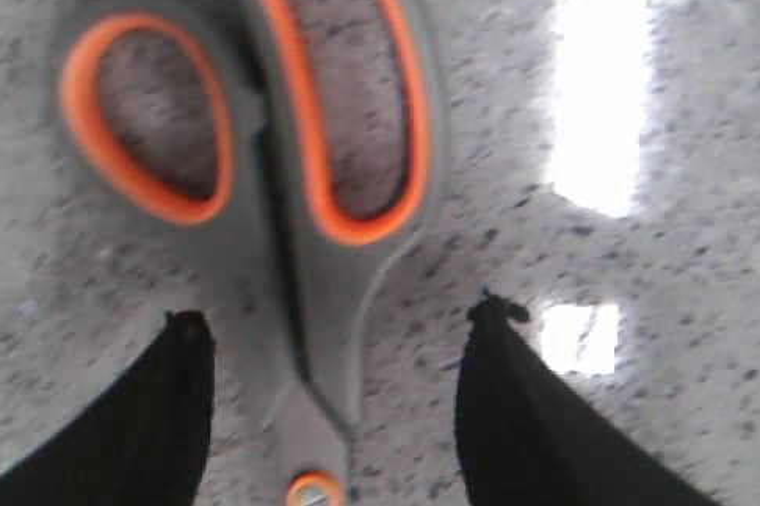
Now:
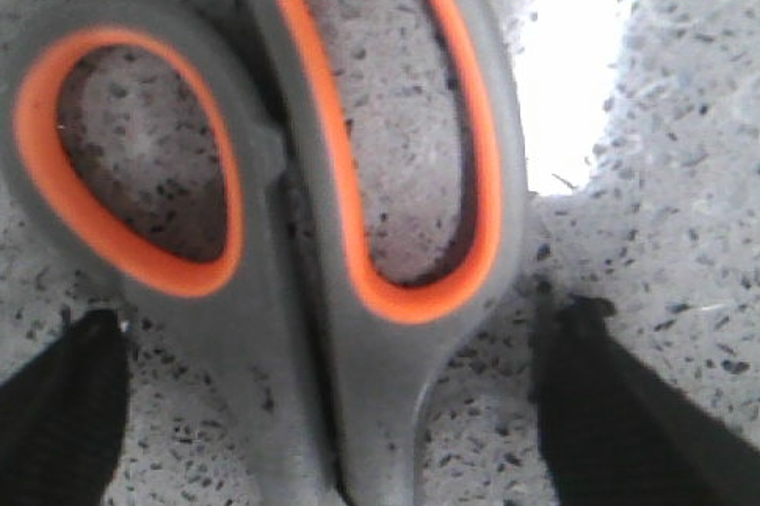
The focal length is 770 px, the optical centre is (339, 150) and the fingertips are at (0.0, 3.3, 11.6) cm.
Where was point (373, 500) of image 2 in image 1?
[327, 385]
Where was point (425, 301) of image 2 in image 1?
[369, 227]
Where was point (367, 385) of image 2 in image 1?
[324, 294]
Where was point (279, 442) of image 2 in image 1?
[256, 339]
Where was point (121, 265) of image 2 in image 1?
[140, 202]
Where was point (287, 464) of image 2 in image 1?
[262, 357]
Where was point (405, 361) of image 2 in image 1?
[353, 274]
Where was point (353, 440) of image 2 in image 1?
[313, 338]
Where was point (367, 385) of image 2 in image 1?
[324, 294]
